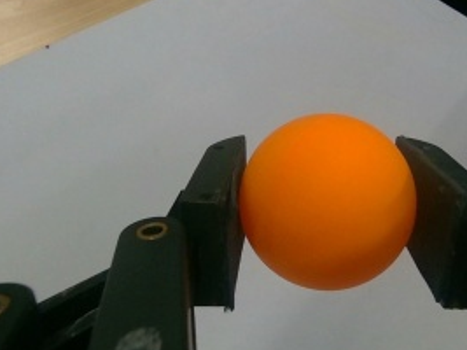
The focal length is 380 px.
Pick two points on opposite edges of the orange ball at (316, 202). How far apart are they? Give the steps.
Physical size ≈ 4.0 cm
Edge pixels: (240, 202), (415, 202)
Size in the image = 415 - 240 = 175 px
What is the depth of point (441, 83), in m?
0.388
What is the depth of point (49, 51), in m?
0.298
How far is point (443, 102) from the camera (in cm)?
37.1
